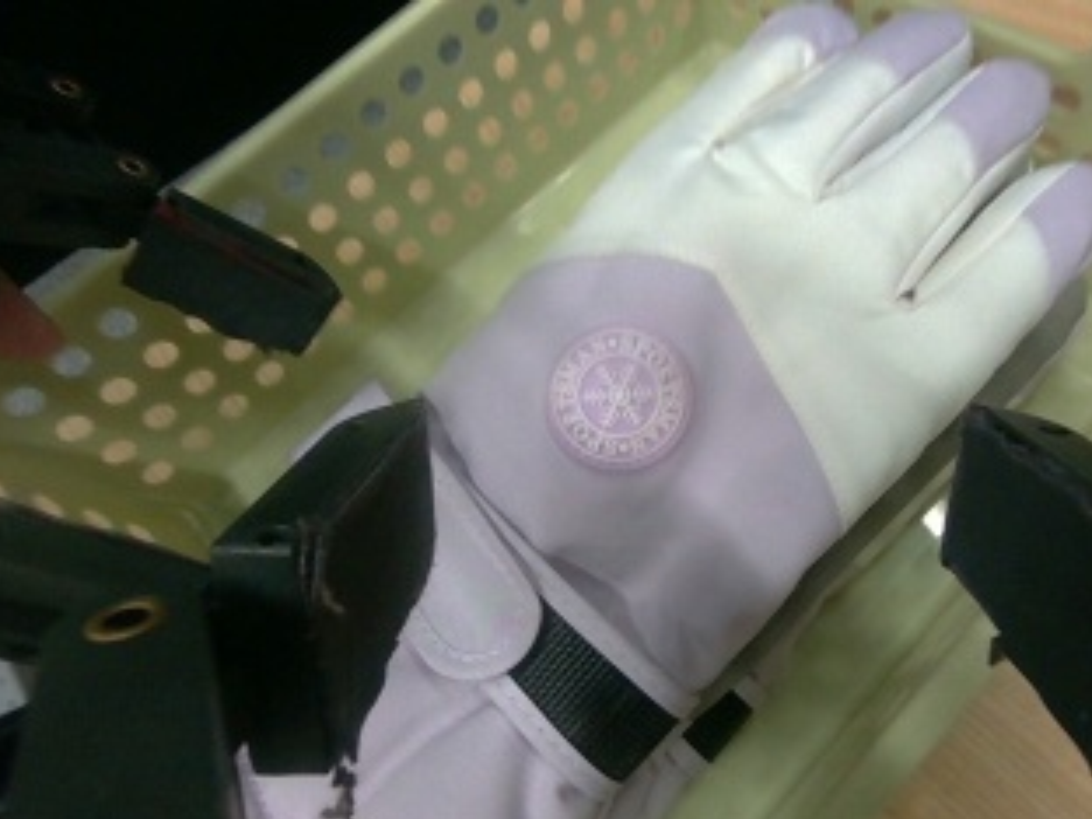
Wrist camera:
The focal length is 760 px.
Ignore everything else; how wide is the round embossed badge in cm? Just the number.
2.8
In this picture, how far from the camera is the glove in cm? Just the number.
15.8
